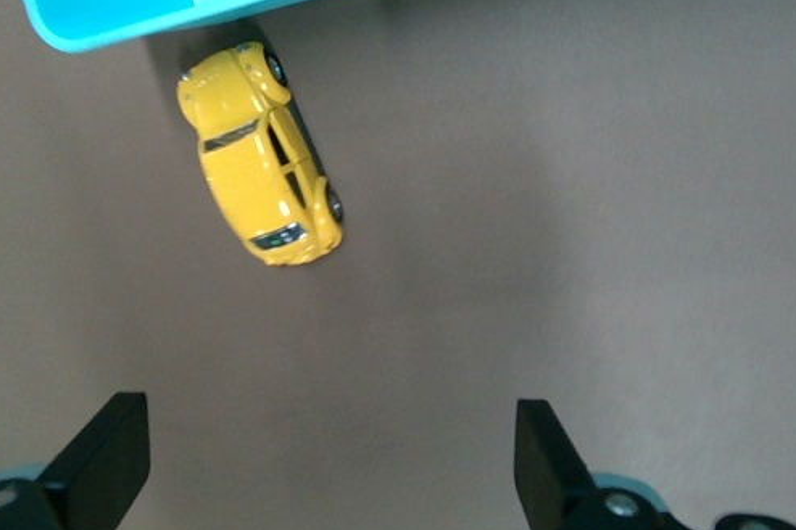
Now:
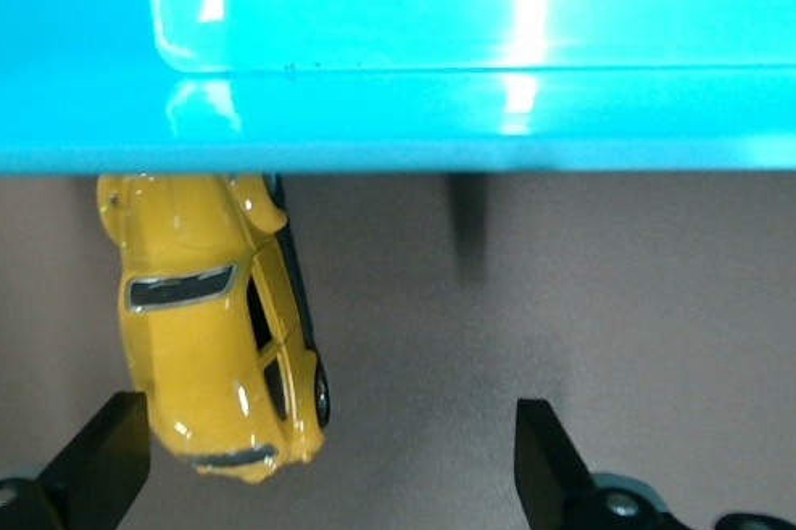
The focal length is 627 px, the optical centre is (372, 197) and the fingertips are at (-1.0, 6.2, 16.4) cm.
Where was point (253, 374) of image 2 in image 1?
[278, 177]
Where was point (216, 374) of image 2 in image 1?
[257, 181]
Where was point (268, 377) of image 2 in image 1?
[288, 179]
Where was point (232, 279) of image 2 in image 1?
[258, 125]
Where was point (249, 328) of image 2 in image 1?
[272, 151]
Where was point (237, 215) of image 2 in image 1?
[258, 93]
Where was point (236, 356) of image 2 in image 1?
[266, 169]
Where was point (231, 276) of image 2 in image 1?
[257, 124]
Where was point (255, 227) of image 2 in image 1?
[270, 99]
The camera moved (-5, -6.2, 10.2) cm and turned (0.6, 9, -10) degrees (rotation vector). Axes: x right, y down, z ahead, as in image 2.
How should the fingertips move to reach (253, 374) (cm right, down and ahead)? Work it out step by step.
Same point in image 1: (278, 177)
Lens distortion: small
With the camera's turn undone = (278, 177) rotated by (-0.6, -9, 10) degrees = (179, 158)
Shift in y = 158 − 374 = -216 px
Pixels from centre = 158 − 197 = -39 px
Depth = (focal length × move down − pixels from centre × move ahead) / shift = (627 × (-6.2) − (-39) × 10.2) / (-216) = (-3887.4 − (-397.8)) / (-216) = -3489.6 / (-216) = 16.2 cm
Right of the camera = (x − centre x) × depth / focal length = (253 − 372) × 16.2 / 627 = -3.1 cm
Down from the camera = (y − centre y) × depth / focal length = (374 − 197) × 16.2 / 627 = 4.6 cm
From the fingertips = (right, down, depth) − fingertips = (-3.1, 4.6, 16.2) − (-1.0, 6.2, 16.4) = (-2.1, -1.6, -0.2) cm
If I closed now, would that point be between the fingertips? maybe
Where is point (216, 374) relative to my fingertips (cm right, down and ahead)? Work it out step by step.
Same point in image 1: (257, 181)
Lens distortion: small
With the camera's turn undone = (257, 181) rotated by (-0.6, -9, 10) degrees = (156, 158)
Shift in y = 158 − 374 = -216 px
Pixels from centre = 158 − 197 = -39 px
Depth = (focal length × move down − pixels from centre × move ahead) / shift = (627 × (-6.2) − (-39) × 10.2) / (-216) = (-3887.4 − (-397.8)) / (-216) = -3489.6 / (-216) = 16.2 cm
Right of the camera = (x − centre x) × depth / focal length = (216 − 372) × 16.2 / 627 = -4.0 cm
Down from the camera = (y − centre y) × depth / focal length = (374 − 197) × 16.2 / 627 = 4.6 cm
From the fingertips = (right, down, depth) − fingertips = (-4.0, 4.6, 16.2) − (-1.0, 6.2, 16.4) = (-3.0, -1.6, -0.2) cm
If I closed now, would that point be between the fingertips? maybe
